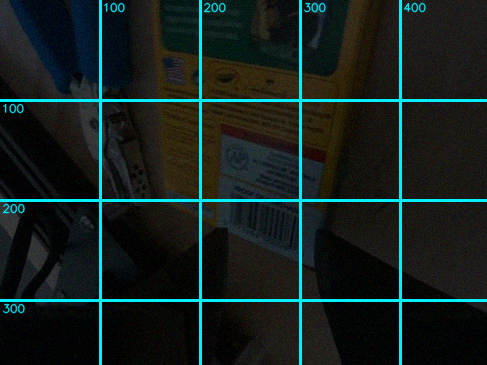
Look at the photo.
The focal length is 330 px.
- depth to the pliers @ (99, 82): 0.134 metres.
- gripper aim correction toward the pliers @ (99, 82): Left: 0.067 metres / up: 0.049 metres.
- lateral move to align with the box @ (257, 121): Left: 0.005 metres.
